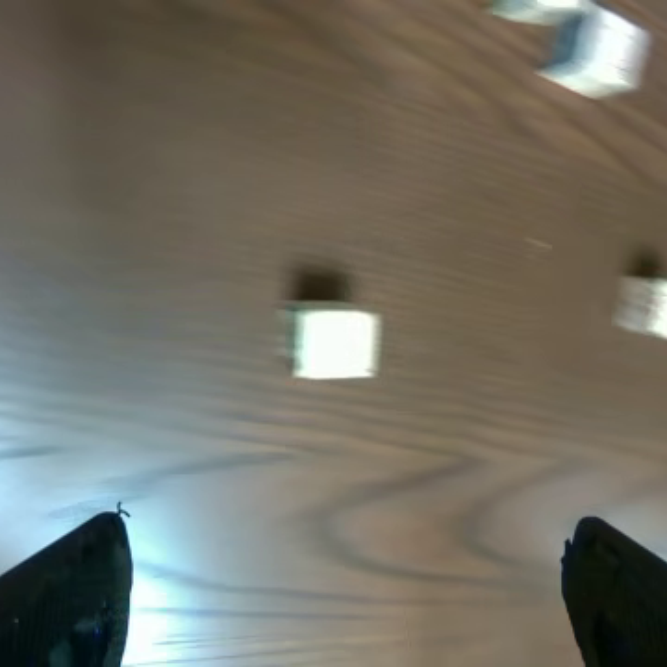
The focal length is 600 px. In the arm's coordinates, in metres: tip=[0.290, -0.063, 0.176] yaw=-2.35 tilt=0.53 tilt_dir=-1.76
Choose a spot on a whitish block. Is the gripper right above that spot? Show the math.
Whitish block: at (334, 332)
Going straight down, the gripper lands at: (158, 344)
Error right in the picture ~ 0.068 m
Error up in the picture ~ 0.007 m
Picture right, in the arm's axes = (cos(yaw), sin(yaw)) = (cos(-2.35), sin(-2.35)) = (-0.703, -0.711)
Picture up, in the arm's axes = (-sin(yaw), cos(yaw)) = (0.711, -0.703)
Move = error right * picture right + error up * picture up = 0.068 * (-0.703, -0.711) + 0.007 * (0.711, -0.703) = (-0.043, -0.053) m
New position = tip + move = (0.290, -0.063) + (-0.043, -0.053) = (0.247, -0.116) m
Distance to move = sqrt((-0.043)**2 + (-0.053)**2) = 0.068 m
Lined up (within 0.02 m)? 0.068 >= 0.02, so no
